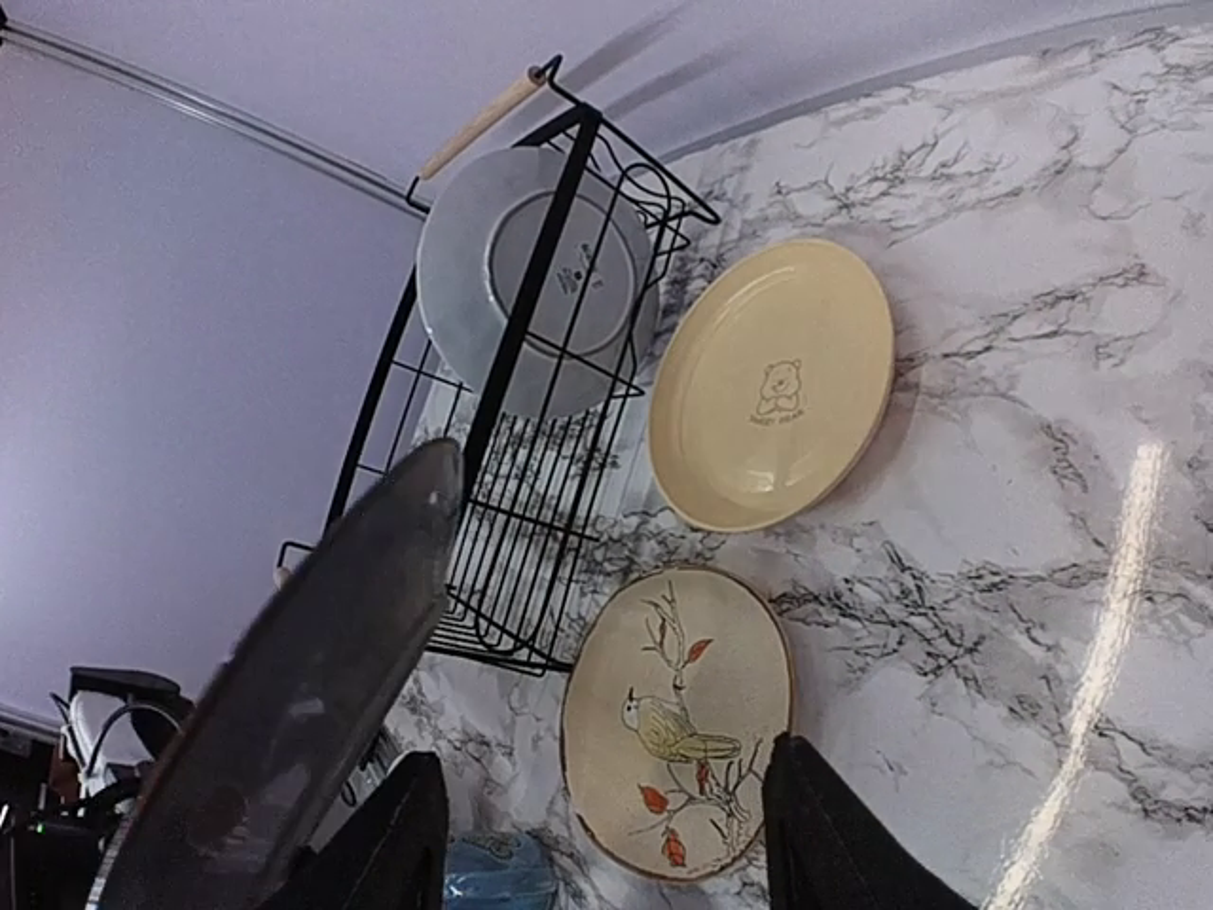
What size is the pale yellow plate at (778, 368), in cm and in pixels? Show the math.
Physical span ~ 19.4 cm
Opposite edges: (703, 525), (842, 247)
Span in the image = sqrt((842 - 703)**2 + (525 - 247)**2) = 311 px
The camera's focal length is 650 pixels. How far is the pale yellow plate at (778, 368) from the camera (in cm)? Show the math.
Depth = focal length * physical span / span in the image = 650 * 19.4 / 311 = 40.5 cm
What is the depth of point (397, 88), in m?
0.70
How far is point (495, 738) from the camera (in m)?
0.55
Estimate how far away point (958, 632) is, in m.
0.27
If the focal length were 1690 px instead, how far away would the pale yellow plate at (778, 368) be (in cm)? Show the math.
Depth = focal length * physical span / span in the image = 1690 * 19.4 / 311 = 105.4 cm
